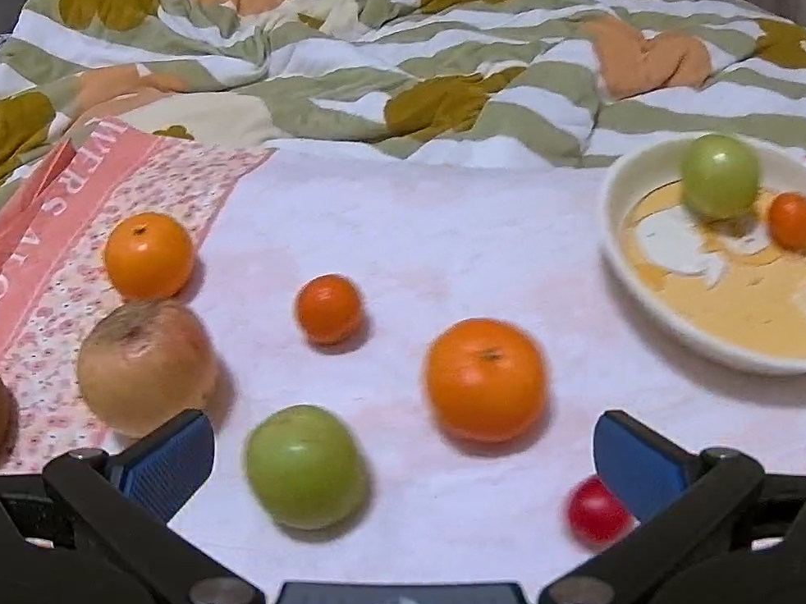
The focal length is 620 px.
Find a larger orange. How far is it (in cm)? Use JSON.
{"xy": [484, 372], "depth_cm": 26.2}
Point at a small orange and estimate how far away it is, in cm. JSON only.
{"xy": [147, 250], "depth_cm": 34.5}
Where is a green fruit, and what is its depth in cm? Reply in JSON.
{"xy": [302, 457], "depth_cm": 24.0}
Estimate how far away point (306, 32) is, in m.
0.96
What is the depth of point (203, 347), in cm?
28.8
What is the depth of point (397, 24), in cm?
109.5
